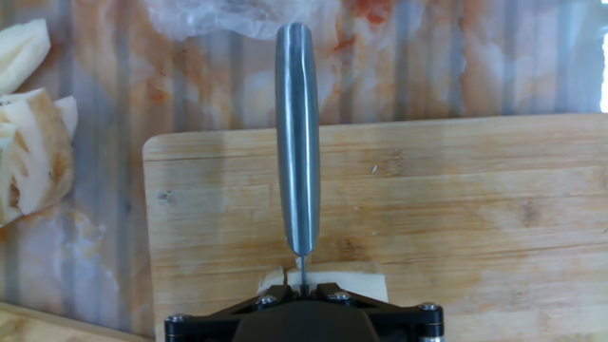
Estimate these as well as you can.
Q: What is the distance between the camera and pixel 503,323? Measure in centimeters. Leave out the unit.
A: 31
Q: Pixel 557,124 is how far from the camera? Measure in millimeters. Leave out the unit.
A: 304
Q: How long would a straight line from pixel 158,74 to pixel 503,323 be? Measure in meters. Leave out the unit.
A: 0.30
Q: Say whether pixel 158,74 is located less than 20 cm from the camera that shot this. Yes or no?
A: no
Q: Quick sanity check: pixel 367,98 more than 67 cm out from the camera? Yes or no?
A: no
